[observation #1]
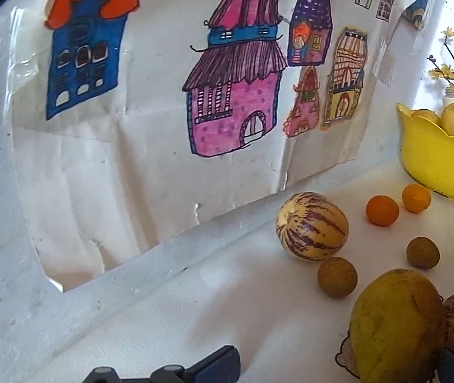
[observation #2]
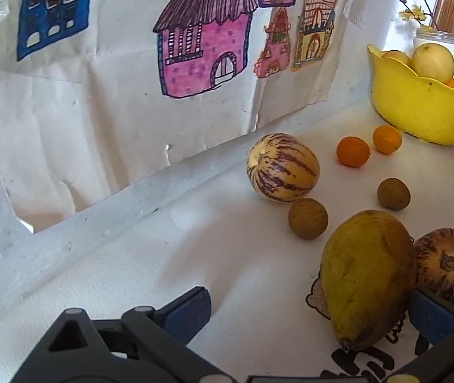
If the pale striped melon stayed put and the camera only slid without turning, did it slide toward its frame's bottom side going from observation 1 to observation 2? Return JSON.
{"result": "yes"}
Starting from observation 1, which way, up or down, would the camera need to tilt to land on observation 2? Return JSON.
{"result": "down"}
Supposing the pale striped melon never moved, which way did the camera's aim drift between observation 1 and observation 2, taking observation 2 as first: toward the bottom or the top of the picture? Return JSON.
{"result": "the top"}
